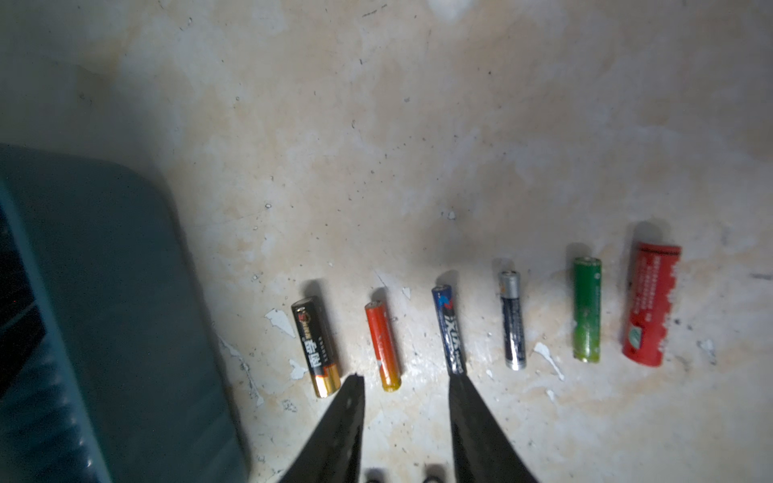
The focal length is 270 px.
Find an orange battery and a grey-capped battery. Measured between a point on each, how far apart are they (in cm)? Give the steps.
Orange battery: pixel (377, 307), depth ≈ 13.7 cm
Grey-capped battery: pixel (508, 277), depth ≈ 12.3 cm
Gap in the image plane ≈ 6.2 cm
Depth gap = 13.7 - 12.3 = 1.4 cm
Total distance = sqrt(gap in the image plane^2 + depth gap^2) = sqrt(6.2^2 + 1.4^2) = 6.4 cm
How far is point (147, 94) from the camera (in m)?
0.158
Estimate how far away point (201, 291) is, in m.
0.167
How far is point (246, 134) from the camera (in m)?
0.149
